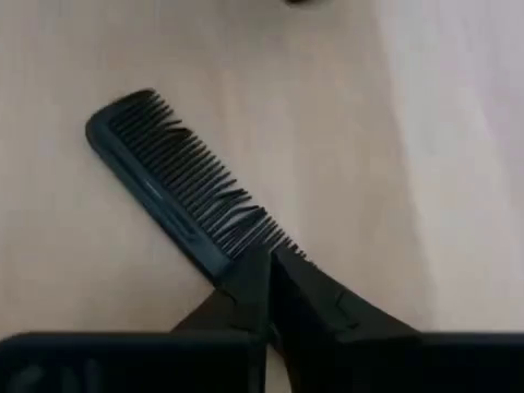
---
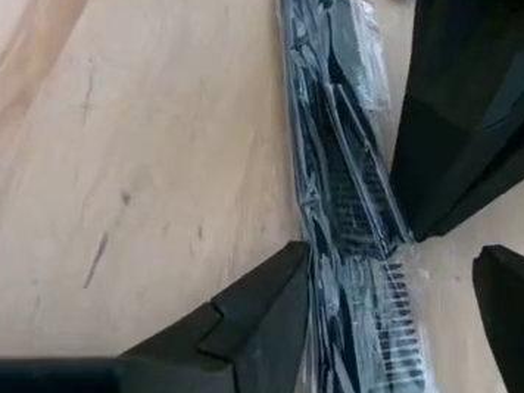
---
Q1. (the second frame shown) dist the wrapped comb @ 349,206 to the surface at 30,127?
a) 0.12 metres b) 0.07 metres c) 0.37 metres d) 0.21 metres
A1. b) 0.07 metres

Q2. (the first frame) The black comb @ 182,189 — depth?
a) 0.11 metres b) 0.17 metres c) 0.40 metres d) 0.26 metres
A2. a) 0.11 metres

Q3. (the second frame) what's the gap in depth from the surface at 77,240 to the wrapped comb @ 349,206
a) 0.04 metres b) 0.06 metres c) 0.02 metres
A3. c) 0.02 metres

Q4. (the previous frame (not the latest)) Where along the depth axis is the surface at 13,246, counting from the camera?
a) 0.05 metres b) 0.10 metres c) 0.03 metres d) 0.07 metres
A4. b) 0.10 metres

